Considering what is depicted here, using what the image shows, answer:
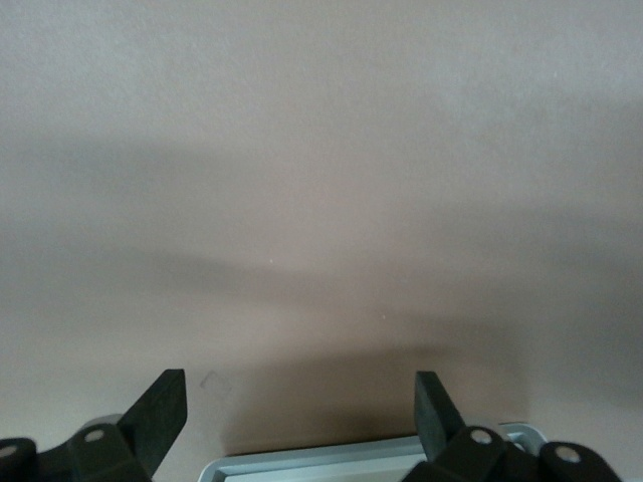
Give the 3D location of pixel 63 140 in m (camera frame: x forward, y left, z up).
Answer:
(0.275, 0.186, 0.075)

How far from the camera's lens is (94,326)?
31.6cm

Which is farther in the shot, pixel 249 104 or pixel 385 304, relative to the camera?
pixel 385 304

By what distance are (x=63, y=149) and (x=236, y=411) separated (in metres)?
0.246

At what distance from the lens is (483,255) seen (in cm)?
28.6

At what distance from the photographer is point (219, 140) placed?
27.1cm

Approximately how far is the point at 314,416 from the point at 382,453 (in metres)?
0.064

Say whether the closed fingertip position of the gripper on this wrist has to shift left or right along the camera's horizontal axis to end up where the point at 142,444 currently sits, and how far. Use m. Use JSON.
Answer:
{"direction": "left", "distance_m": 0.045}

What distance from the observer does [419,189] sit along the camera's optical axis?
275mm

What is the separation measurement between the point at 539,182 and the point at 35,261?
15.03 inches

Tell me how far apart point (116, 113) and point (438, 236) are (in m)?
0.244

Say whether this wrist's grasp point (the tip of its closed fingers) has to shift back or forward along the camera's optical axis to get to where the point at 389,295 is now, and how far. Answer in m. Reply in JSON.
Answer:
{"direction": "forward", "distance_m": 0.134}

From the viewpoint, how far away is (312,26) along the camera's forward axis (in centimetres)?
24.8

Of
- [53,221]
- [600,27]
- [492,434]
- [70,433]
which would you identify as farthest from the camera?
[70,433]

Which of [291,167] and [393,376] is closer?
[291,167]

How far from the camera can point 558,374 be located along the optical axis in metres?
0.312

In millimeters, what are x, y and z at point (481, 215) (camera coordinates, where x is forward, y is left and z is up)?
(278, -113, 21)

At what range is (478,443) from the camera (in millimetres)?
101

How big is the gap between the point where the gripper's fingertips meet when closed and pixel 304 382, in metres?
0.167

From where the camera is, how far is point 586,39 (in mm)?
244

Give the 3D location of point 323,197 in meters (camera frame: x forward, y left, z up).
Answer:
(0.279, 0.001, 0.034)

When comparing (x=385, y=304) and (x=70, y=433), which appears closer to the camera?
(x=385, y=304)

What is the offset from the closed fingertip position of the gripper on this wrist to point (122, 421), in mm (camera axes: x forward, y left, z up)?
(-50, 50, 10)

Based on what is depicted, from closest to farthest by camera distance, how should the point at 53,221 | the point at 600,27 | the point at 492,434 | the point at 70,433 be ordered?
the point at 492,434
the point at 600,27
the point at 53,221
the point at 70,433

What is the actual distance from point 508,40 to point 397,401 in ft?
0.914

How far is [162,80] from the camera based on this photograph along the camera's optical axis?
0.261m

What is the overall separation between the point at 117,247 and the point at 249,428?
189mm
